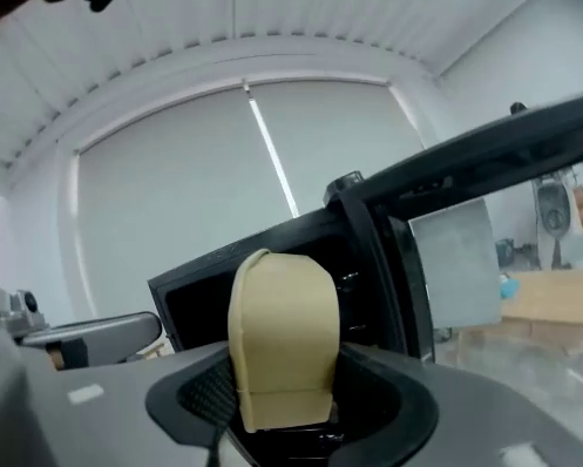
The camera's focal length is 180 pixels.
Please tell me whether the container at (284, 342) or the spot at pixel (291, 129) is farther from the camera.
spot at pixel (291, 129)
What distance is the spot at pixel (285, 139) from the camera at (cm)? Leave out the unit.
136
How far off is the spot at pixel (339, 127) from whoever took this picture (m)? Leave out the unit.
1.49
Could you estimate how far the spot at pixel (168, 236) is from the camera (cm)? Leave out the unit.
107
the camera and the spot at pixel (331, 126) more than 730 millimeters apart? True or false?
true
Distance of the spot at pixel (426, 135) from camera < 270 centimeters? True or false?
true
